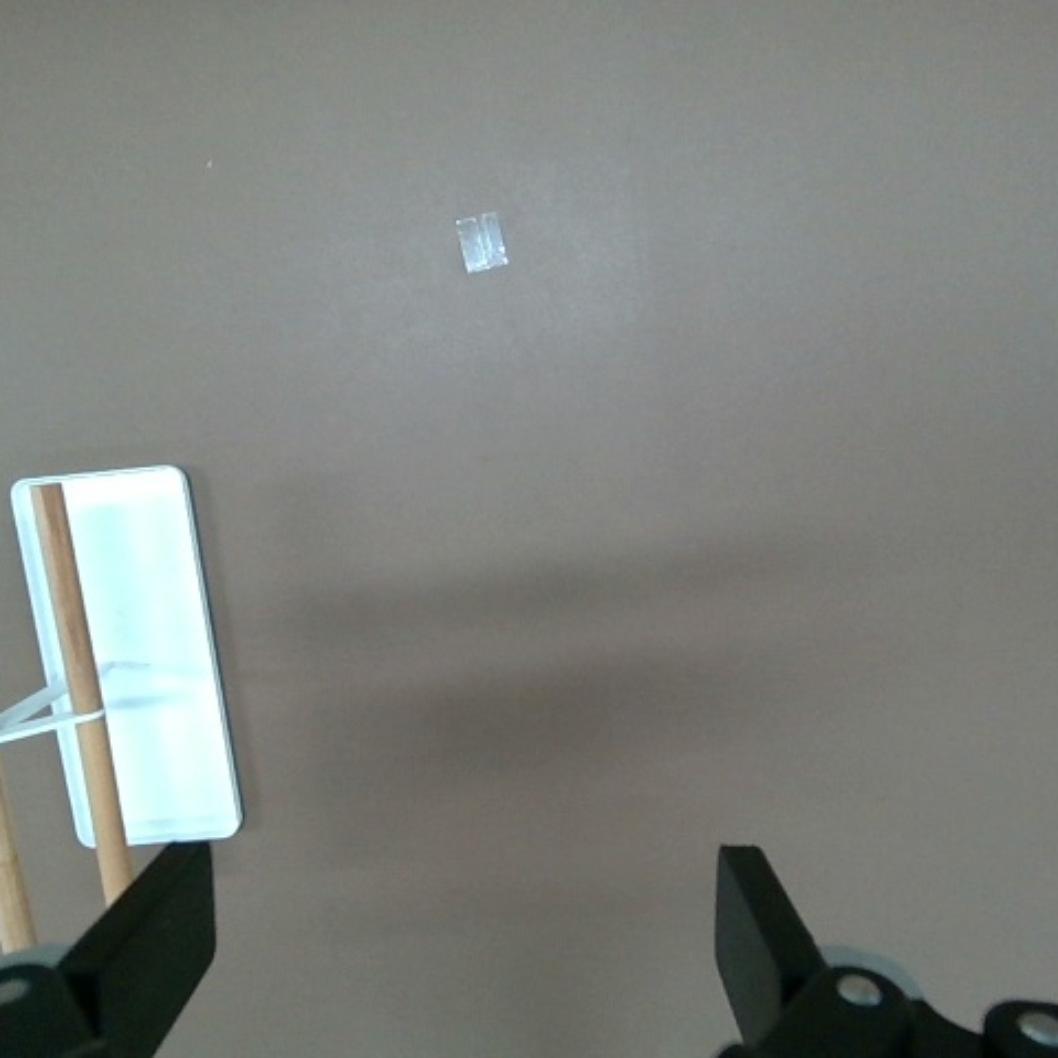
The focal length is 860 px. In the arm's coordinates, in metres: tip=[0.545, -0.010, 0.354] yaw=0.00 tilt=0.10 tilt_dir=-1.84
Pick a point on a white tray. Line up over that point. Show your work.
White tray: at (144, 660)
Spot straight below the gripper: (522, 529)
Gap right in the image ≈ -0.237 m
Gap up in the image ≈ -0.078 m
Image right, in the arm's axes = (cos(yaw), sin(yaw)) = (cos(0.00), sin(0.00)) = (1.000, 0.000)
Image up, in the arm's axes = (-sin(yaw), cos(yaw)) = (0.000, 1.000)
Move = gap right × image right + gap up × image up = -0.237 × (1.000, 0.000) + (-0.078) × (0.000, 1.000) = (-0.237, -0.078) m
Goal = tip + move = (0.545, -0.010) + (-0.237, -0.078) = (0.308, -0.088) m
Length of the move = √((-0.237)² + (-0.078)²) = 0.250 m
Lined up before moving (within 0.02 m)? 0.250 ≥ 0.02, so no
